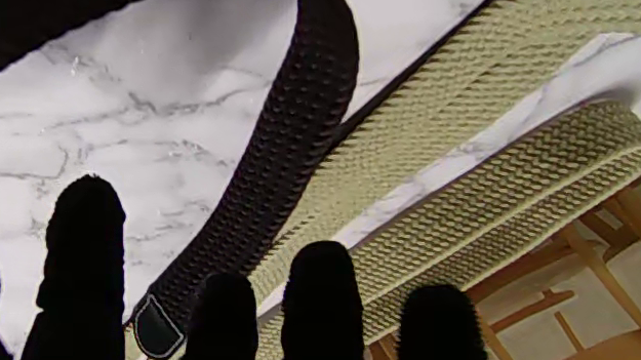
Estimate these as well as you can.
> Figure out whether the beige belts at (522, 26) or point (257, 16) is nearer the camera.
Point (257, 16), I think.
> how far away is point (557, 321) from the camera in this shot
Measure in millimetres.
Its depth is about 635 mm.
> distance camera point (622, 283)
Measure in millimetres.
Around 628 mm.
